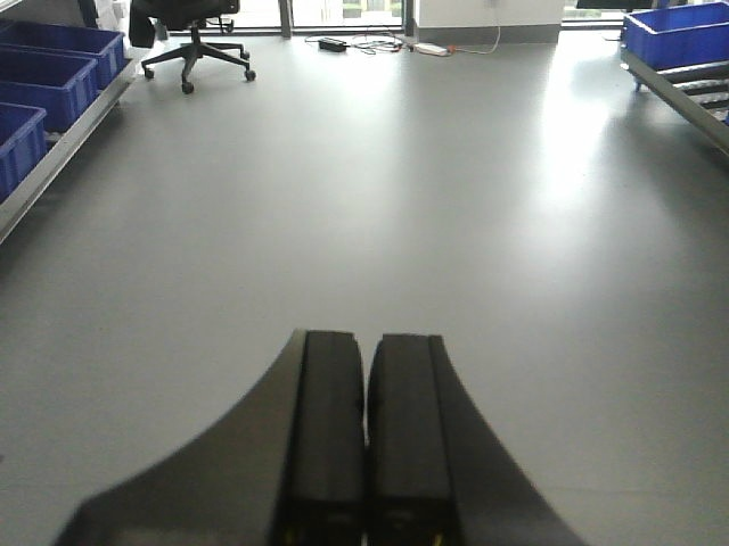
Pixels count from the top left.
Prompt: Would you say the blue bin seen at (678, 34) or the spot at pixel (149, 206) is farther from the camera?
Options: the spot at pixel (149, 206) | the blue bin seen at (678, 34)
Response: the blue bin seen at (678, 34)

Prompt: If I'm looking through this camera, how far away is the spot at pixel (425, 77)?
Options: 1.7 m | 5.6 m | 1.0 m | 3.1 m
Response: 3.1 m

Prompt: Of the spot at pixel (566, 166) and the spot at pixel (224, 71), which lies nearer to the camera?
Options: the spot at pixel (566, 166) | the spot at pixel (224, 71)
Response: the spot at pixel (566, 166)

